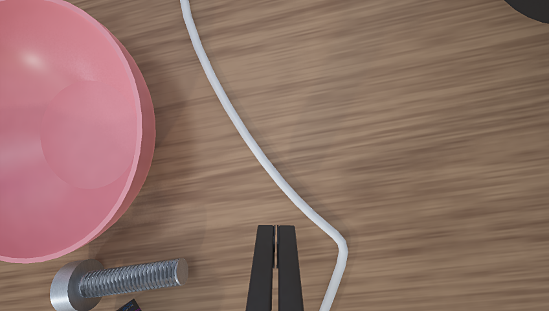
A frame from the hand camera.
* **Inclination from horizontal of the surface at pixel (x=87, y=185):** 2 degrees
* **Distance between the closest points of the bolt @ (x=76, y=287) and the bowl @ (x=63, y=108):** 2 centimetres
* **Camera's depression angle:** 82 degrees
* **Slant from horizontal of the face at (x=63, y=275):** 47 degrees
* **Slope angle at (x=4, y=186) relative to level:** 50 degrees
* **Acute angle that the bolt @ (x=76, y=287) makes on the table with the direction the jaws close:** 12 degrees
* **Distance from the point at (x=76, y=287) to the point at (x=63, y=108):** 12 centimetres
